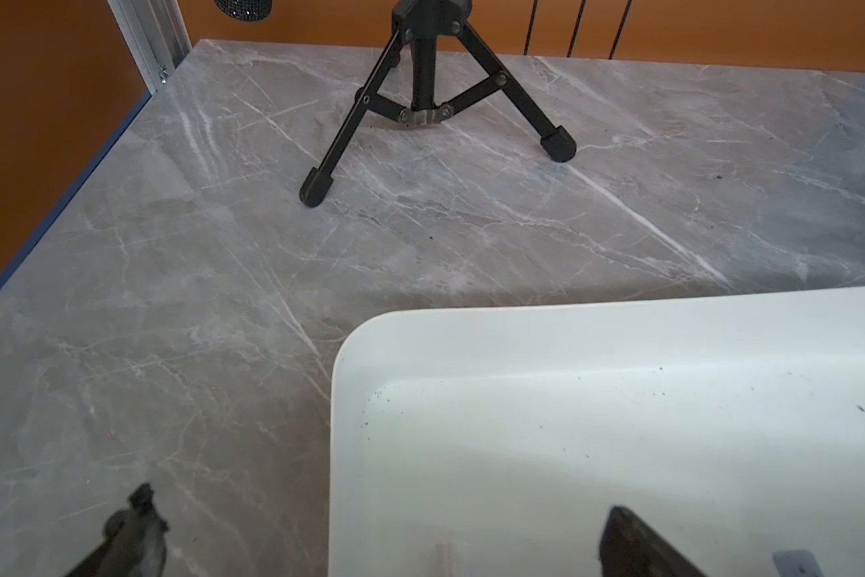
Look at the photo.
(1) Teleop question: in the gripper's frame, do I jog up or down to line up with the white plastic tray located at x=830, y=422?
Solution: down
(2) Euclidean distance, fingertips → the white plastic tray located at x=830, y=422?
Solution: 20.7 cm
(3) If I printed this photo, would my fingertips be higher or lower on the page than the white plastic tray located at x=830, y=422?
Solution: lower
